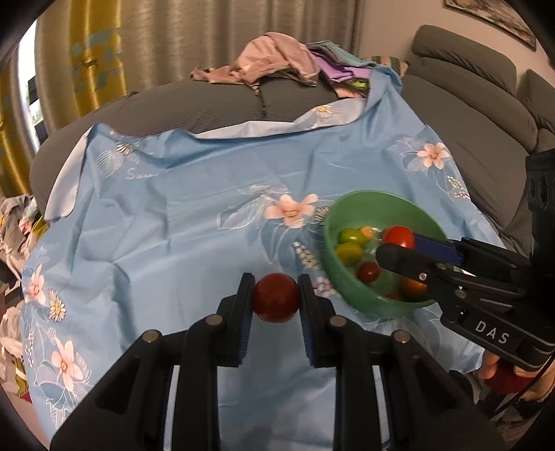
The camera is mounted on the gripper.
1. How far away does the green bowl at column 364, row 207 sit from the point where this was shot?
335 millimetres
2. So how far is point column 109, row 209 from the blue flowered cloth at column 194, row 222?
247 millimetres
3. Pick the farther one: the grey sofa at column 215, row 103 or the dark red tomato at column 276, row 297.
the grey sofa
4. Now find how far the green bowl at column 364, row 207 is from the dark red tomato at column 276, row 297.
282 millimetres
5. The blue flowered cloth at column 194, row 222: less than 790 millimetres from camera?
yep
